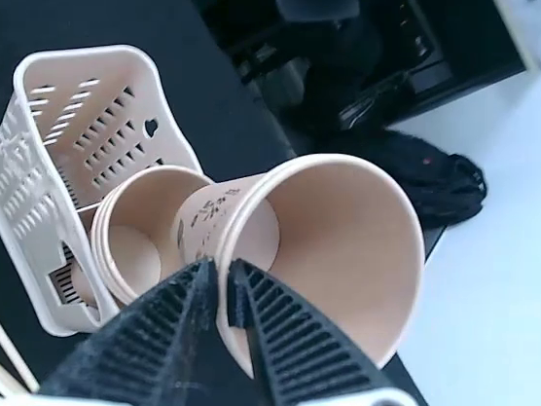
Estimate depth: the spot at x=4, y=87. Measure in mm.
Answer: ~330 mm
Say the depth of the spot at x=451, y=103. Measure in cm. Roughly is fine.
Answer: ~106 cm
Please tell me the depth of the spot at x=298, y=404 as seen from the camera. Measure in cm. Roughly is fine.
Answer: ~8 cm
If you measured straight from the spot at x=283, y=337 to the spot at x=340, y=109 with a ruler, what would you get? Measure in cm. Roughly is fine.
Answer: ~92 cm
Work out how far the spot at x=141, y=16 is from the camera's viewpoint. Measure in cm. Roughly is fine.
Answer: ~42 cm
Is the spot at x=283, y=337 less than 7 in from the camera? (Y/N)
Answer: Y
